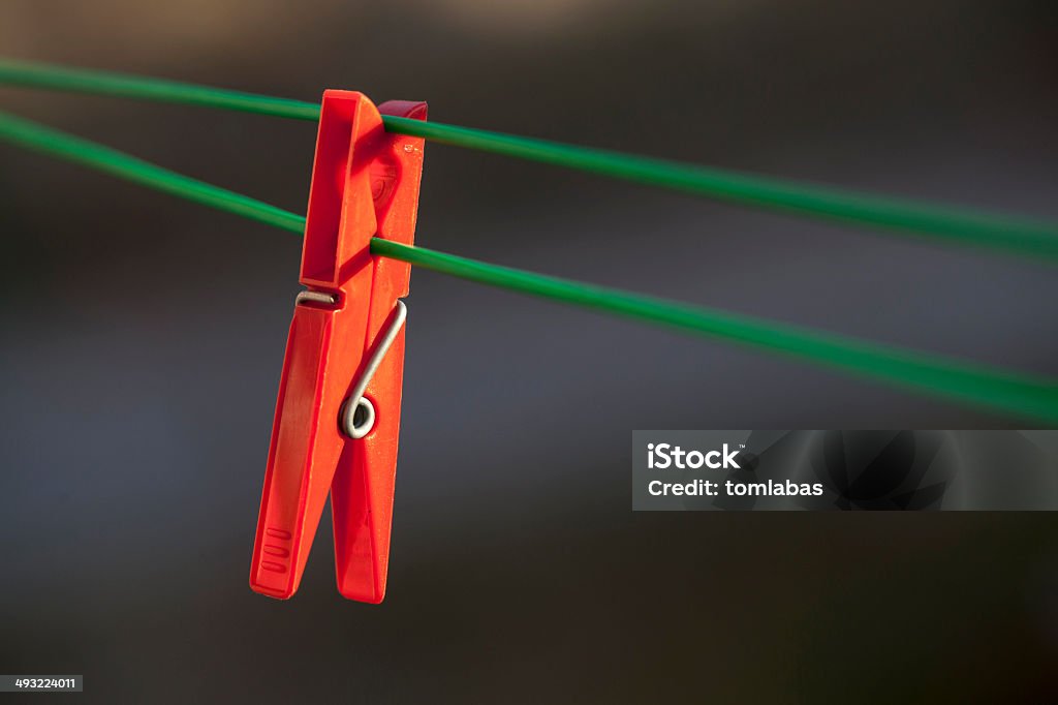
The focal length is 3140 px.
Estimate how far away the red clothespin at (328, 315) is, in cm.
45.6
